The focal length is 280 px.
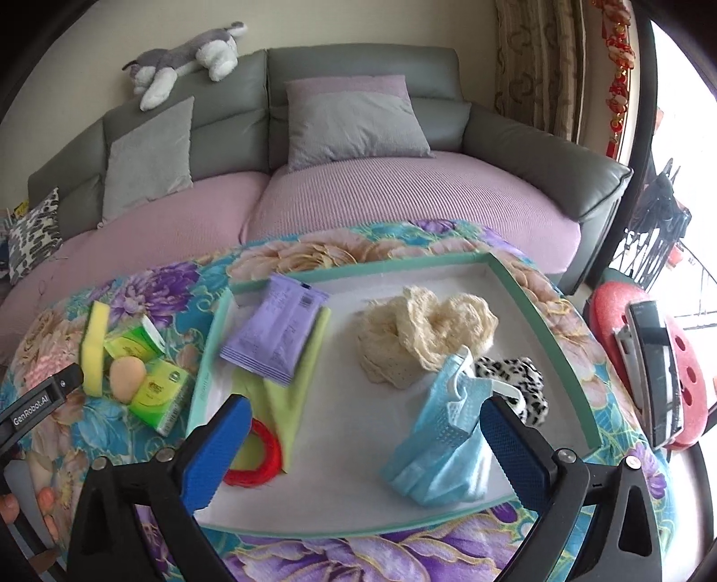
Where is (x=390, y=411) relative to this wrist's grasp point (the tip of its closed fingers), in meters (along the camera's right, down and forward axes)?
(0.019, 0.034, 0.066)

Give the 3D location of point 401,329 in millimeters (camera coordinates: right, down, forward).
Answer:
(27, 9, 191)

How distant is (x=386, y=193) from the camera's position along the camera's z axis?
0.492m

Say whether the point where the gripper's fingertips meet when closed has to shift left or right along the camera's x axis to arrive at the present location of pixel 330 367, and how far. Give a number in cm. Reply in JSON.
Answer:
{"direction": "left", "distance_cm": 2.9}

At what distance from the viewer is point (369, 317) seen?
23.1cm

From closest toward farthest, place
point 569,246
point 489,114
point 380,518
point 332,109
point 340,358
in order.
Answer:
point 380,518
point 340,358
point 569,246
point 332,109
point 489,114

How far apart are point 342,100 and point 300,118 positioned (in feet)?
0.432

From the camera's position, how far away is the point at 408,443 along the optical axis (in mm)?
144

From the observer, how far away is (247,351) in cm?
21.0

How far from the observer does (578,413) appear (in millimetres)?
154

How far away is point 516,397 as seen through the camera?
0.130 metres

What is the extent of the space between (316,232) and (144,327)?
0.899ft

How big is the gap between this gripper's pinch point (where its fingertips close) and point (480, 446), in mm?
73

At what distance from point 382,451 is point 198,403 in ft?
0.471

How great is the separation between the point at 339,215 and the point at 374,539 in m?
0.451

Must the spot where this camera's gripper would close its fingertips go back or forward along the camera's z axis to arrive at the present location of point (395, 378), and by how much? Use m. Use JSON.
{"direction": "forward", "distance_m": 0.072}

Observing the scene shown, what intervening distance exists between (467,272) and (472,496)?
22.6 cm

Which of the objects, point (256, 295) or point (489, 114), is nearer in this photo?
point (256, 295)

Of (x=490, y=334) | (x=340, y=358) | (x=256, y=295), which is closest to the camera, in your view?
(x=490, y=334)

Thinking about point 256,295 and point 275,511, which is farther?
point 256,295

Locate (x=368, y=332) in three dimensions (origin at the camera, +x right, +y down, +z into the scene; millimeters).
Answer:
(4, 13, 217)

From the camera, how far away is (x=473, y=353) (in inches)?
6.96

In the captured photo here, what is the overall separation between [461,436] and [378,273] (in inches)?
7.68

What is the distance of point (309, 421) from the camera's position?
0.193 m

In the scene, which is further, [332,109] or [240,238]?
[332,109]

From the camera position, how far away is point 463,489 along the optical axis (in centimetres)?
13.0

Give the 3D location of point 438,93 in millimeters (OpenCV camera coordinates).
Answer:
(297, -881, 796)
